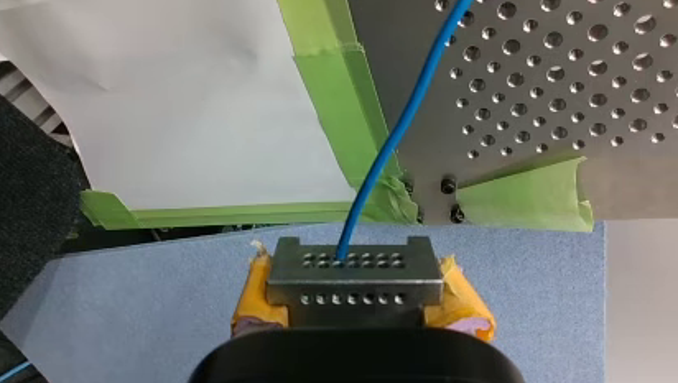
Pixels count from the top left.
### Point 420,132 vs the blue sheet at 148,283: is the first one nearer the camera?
Yes

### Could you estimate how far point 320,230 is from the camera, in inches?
17.1 inches

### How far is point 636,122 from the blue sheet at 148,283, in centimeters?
44.4 centimeters

